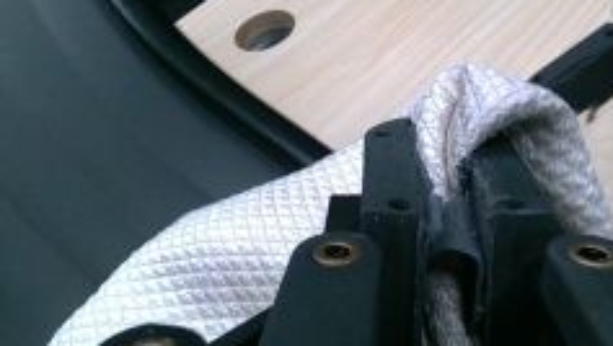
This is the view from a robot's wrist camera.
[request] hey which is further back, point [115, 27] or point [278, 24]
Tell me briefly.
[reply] point [278, 24]
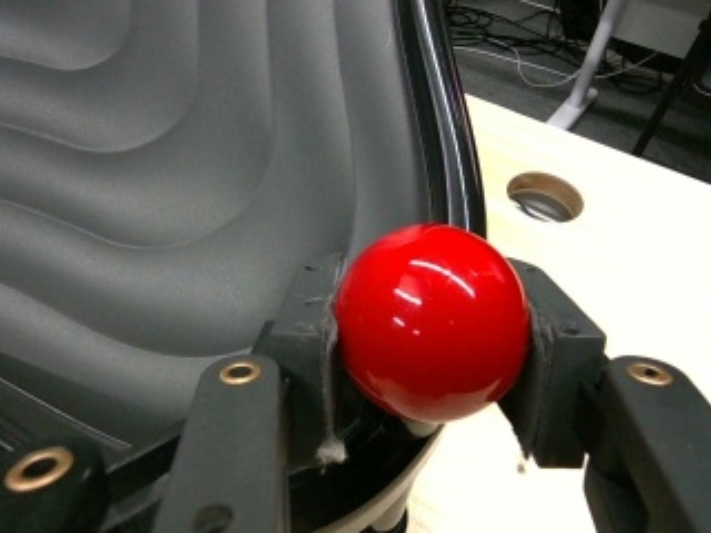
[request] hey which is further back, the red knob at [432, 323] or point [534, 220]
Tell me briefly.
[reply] point [534, 220]
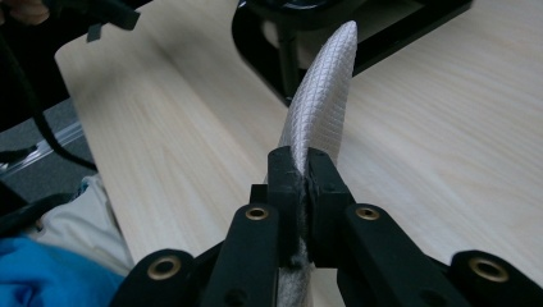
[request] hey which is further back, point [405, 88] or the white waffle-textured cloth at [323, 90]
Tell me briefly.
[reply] point [405, 88]
